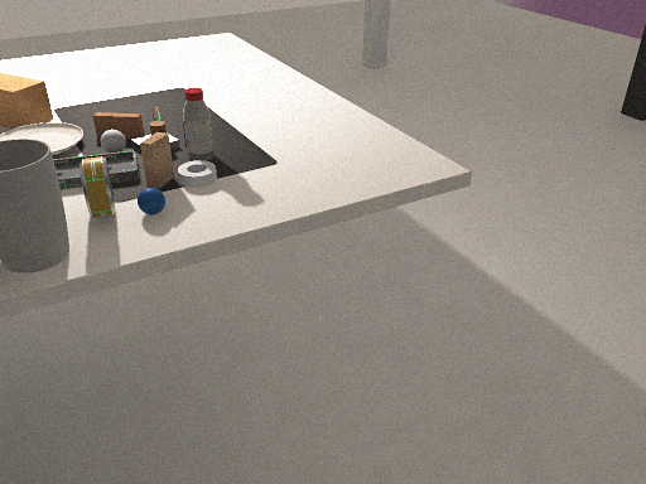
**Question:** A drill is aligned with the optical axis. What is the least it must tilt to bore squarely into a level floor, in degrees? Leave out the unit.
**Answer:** 58

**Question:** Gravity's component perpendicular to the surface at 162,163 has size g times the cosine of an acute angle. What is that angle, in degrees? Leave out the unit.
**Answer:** 90

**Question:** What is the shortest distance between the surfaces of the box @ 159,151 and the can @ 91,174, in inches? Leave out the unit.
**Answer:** 2.2

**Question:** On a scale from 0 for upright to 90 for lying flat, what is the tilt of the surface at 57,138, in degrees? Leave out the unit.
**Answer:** 89

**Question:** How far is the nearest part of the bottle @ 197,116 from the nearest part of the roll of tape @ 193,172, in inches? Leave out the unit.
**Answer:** 1.4

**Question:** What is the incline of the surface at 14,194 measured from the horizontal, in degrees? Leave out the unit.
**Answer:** 89

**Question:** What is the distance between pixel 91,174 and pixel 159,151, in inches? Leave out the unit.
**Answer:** 5.3

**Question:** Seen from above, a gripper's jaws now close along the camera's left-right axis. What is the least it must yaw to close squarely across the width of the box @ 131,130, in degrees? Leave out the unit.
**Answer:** 85

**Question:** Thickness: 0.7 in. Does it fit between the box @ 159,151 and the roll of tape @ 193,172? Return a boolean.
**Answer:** false

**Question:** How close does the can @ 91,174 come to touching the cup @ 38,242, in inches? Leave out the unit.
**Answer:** 1.6

